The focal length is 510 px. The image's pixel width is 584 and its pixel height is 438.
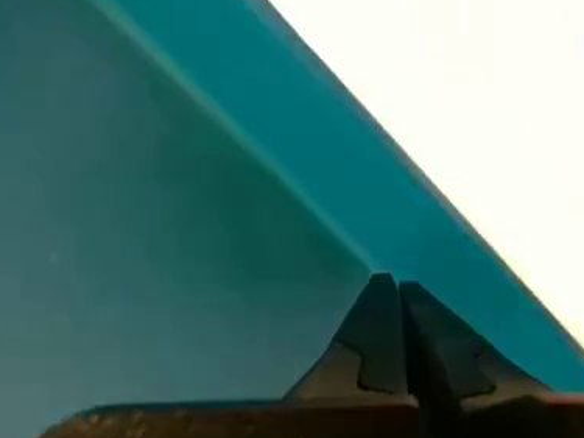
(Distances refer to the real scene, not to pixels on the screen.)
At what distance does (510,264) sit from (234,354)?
0.297 ft

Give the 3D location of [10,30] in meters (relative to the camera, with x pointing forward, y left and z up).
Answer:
(0.135, 0.070, 0.047)

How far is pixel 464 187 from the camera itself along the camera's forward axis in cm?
15.1

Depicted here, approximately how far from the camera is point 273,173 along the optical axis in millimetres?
150

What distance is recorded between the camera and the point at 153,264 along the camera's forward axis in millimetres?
147

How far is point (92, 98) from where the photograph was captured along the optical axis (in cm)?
14.0

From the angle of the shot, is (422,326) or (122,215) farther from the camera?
(122,215)

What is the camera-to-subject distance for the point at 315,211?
15.3cm

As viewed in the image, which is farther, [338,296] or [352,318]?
[338,296]

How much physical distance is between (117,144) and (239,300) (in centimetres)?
5.5

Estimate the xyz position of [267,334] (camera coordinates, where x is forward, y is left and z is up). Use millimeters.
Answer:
(153, 7, -34)

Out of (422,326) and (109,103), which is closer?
(422,326)

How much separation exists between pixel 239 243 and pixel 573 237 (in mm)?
110

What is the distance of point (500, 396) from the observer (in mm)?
57

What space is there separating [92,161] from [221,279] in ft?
0.16

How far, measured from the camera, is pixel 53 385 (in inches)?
5.74

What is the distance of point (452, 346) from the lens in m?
0.07

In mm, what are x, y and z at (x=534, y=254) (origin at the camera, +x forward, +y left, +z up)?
(159, -80, -12)

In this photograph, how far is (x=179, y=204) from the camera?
5.78 inches

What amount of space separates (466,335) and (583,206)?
0.375ft
